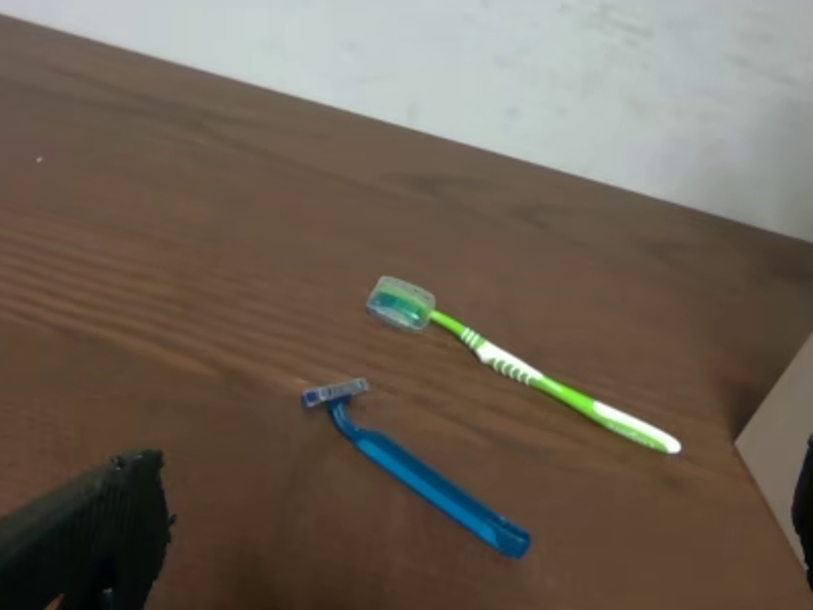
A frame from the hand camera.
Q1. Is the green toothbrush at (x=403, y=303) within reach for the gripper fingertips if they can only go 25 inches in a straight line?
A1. yes

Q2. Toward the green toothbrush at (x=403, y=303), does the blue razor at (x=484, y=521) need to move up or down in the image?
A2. up

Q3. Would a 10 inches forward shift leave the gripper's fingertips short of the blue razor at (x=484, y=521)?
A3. no

